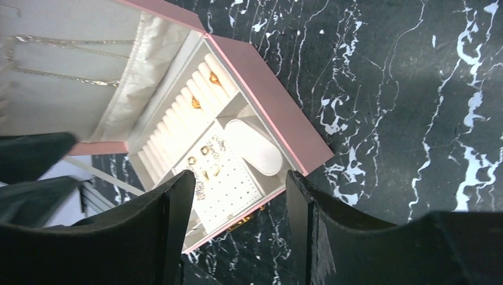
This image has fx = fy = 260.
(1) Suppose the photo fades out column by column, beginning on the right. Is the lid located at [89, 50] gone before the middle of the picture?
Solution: No
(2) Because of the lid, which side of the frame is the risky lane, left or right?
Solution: Left
